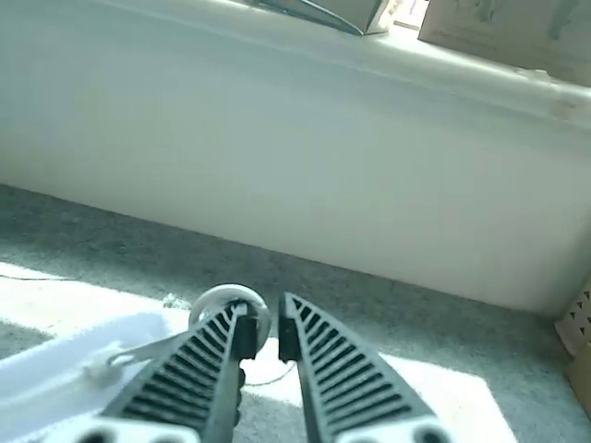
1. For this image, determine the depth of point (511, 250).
Approx. 49.5 centimetres.
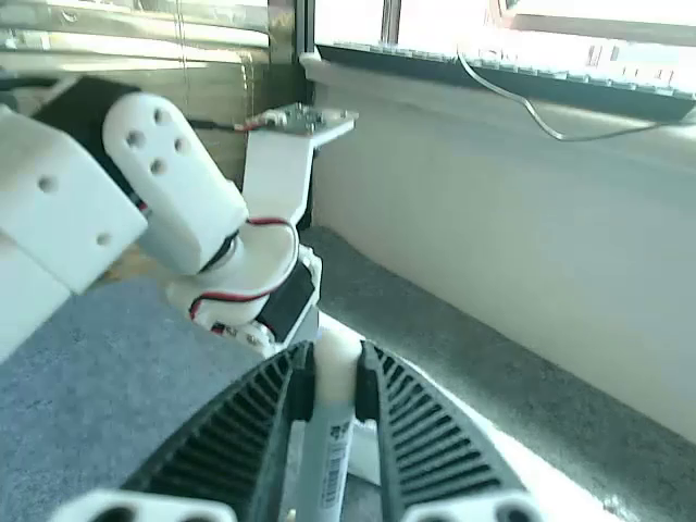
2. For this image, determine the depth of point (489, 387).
Approx. 52.1 centimetres.
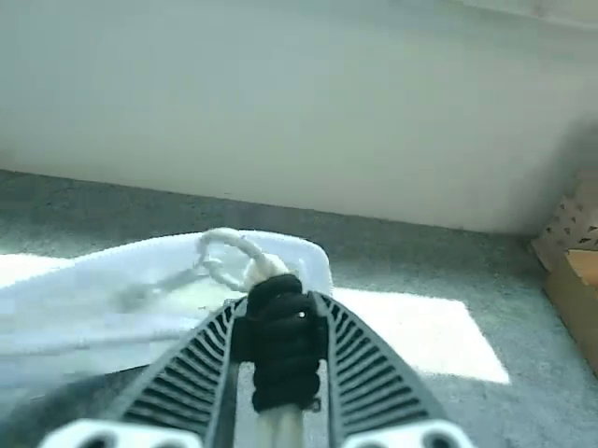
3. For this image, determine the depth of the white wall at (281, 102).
Approx. 43.3 centimetres.
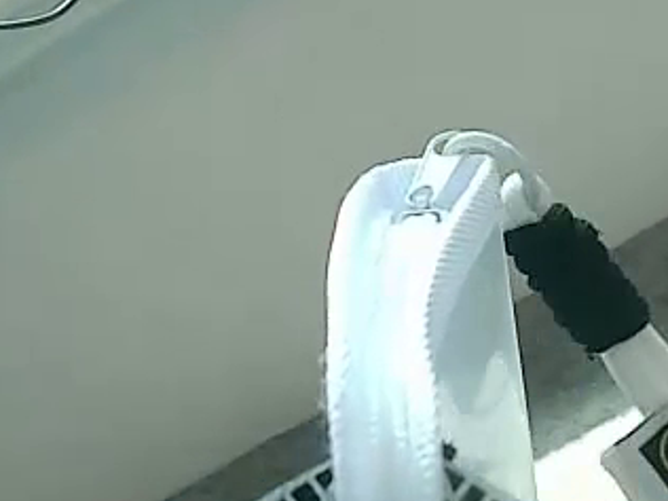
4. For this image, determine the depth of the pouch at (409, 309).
Approx. 12.3 centimetres.
